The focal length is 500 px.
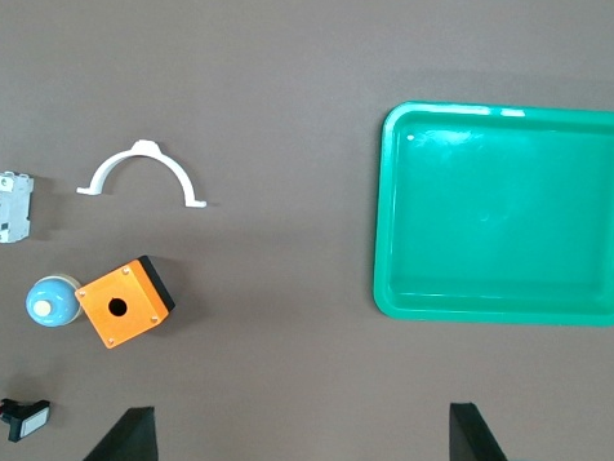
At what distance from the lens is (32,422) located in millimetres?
640

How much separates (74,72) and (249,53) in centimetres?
21.0

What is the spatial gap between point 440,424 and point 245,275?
0.328 m

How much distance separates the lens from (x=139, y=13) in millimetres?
596

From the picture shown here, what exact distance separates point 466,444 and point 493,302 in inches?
20.98

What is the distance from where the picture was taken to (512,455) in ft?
2.172

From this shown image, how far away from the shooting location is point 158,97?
1.999ft

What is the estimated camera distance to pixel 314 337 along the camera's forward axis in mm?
647

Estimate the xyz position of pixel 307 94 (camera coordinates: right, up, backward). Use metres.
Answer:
(0.002, 0.163, -0.603)

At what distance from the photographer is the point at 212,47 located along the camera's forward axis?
23.57 inches

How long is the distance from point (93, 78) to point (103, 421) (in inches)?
17.30

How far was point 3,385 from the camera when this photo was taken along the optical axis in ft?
2.195

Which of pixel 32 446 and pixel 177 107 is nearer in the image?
pixel 177 107

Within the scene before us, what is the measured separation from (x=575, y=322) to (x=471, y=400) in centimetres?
17.0

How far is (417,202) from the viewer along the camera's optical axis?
617 millimetres

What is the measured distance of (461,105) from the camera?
574mm

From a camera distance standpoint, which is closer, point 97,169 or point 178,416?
point 97,169

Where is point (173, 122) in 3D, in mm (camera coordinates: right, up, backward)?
(-160, 131, -613)

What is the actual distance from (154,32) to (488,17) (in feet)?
1.304

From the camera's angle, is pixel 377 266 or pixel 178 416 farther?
pixel 178 416

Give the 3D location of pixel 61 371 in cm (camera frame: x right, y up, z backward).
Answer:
(-31.9, -18.3, -66.4)
